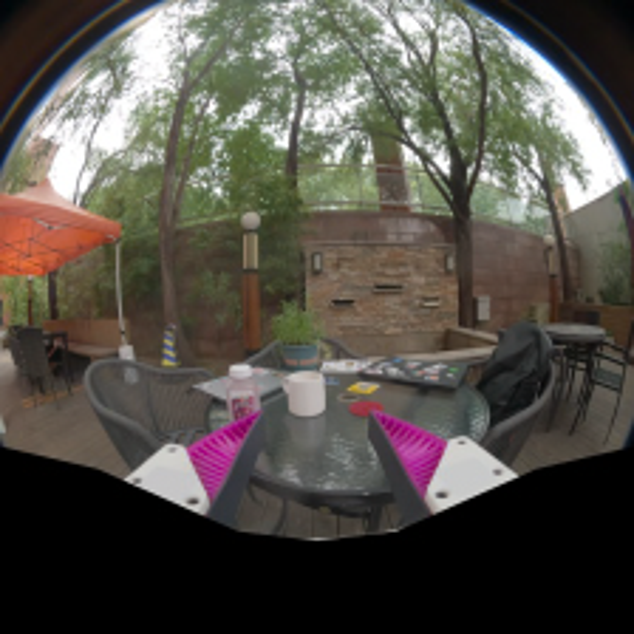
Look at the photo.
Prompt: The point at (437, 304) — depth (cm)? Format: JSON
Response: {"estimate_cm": 382.8}

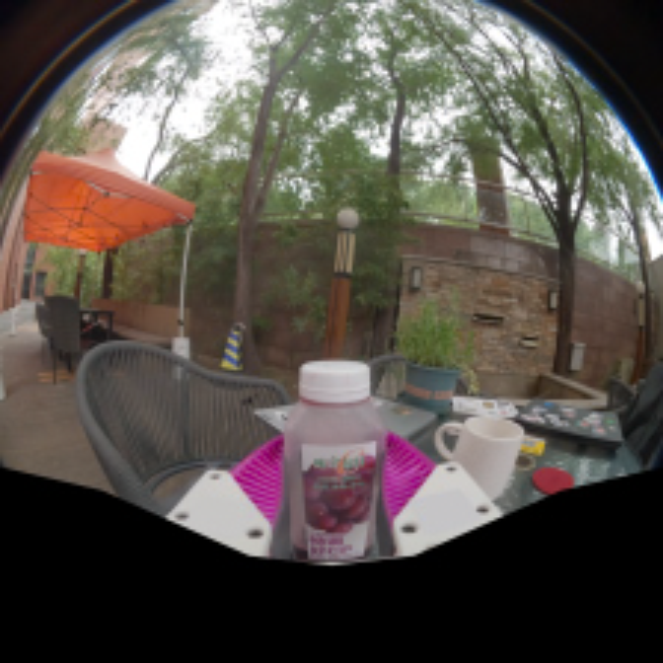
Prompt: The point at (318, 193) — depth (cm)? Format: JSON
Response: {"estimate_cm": 293.1}

